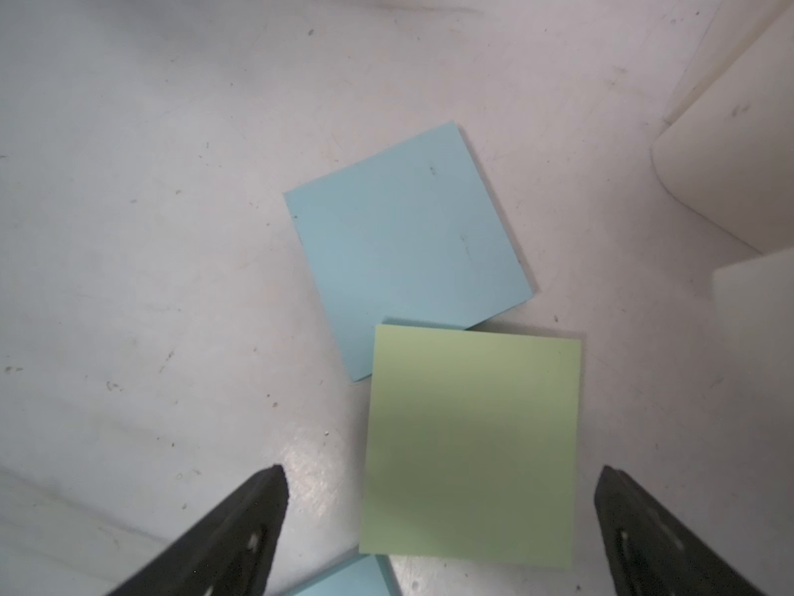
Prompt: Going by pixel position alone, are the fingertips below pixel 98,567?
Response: no

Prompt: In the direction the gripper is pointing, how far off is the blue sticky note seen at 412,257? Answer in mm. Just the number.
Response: 61

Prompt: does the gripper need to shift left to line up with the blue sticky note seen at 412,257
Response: yes

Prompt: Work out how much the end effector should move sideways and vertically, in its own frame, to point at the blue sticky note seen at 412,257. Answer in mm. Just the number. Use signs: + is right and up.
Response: -12, 43

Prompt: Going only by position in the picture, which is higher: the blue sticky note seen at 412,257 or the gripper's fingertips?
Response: the blue sticky note seen at 412,257

